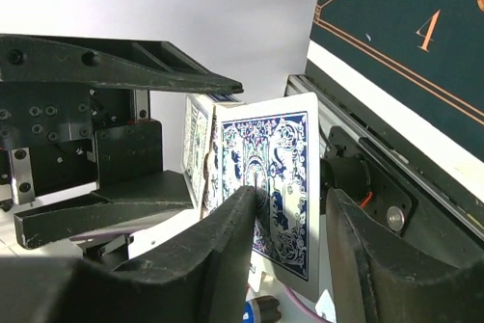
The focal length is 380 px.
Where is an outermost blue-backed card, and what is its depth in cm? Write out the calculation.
Position in the image: (269, 149)
Edge pixels: (269, 101), (269, 274)
Size in pixels = 274 - 101 = 173 px
Physical size ≈ 6.8 cm
Depth = focal length · physical size / size in pixels = 380 · 6.8 / 173 = 14.9 cm
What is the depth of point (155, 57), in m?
0.235
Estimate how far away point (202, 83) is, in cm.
21.5
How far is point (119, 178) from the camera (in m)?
0.257
